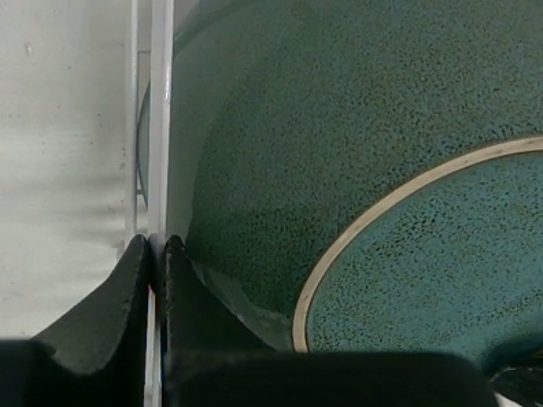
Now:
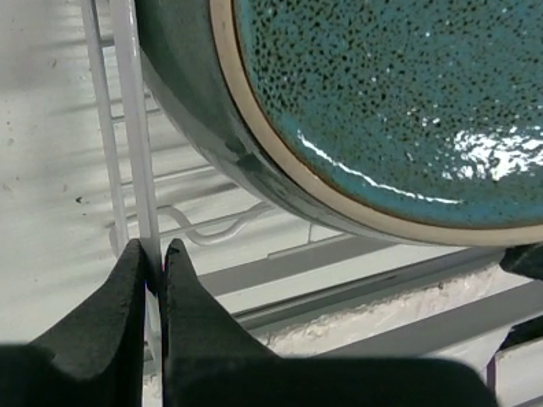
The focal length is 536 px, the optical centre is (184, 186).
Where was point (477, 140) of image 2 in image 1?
moved
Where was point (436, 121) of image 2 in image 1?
moved
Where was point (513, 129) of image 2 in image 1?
moved
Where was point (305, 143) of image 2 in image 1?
moved
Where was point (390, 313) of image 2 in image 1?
hidden
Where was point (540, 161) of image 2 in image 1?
moved
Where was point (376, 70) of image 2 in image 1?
moved
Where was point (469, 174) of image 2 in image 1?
moved
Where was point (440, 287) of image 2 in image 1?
hidden
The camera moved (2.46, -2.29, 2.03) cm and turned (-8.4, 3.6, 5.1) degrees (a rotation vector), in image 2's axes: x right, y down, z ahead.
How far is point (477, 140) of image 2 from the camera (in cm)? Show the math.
In image 1: it moved, so can't triangulate
Estimated depth ≈ 12.9 cm
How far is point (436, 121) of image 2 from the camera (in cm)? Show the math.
In image 1: it moved, so can't triangulate
Estimated depth ≈ 12.5 cm
